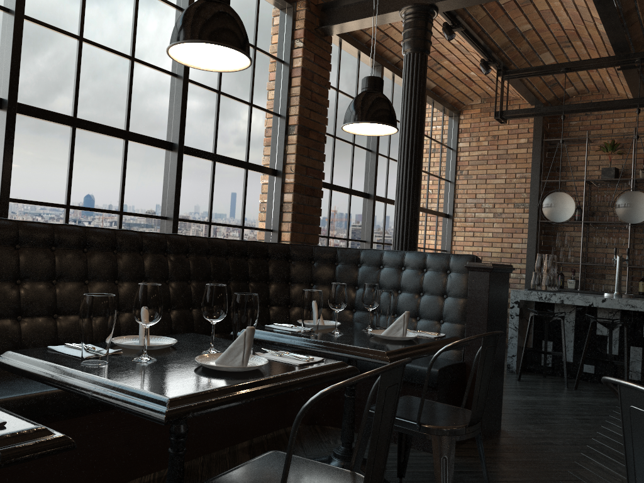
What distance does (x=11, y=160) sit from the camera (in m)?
3.15

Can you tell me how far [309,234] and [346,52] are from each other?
2175mm

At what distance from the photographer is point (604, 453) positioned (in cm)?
352

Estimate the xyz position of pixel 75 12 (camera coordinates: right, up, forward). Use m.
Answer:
(-1.55, 1.45, 3.52)

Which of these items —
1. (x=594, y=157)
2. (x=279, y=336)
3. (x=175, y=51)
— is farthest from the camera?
(x=594, y=157)

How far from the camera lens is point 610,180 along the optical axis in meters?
7.40

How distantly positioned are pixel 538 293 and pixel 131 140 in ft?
14.3

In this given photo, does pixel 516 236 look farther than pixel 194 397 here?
Yes

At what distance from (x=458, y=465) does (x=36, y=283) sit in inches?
96.5

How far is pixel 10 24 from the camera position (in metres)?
3.16

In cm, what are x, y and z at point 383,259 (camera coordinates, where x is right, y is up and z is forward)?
(46, -13, 419)

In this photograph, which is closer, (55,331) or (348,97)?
(55,331)

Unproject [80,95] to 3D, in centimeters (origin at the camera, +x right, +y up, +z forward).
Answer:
(-155, 94, 357)

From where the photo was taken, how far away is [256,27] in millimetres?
4885

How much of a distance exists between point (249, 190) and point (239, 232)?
383 millimetres

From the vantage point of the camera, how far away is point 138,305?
5.72 ft

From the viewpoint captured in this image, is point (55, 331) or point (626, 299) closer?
point (55, 331)

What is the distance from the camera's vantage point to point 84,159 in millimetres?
3608

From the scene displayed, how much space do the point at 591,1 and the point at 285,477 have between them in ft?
16.5

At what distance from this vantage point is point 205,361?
179 cm

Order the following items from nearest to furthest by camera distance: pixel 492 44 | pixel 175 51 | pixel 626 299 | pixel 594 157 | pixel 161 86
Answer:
1. pixel 175 51
2. pixel 161 86
3. pixel 626 299
4. pixel 492 44
5. pixel 594 157

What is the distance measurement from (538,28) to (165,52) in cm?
399

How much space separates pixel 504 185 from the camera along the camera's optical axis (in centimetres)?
815
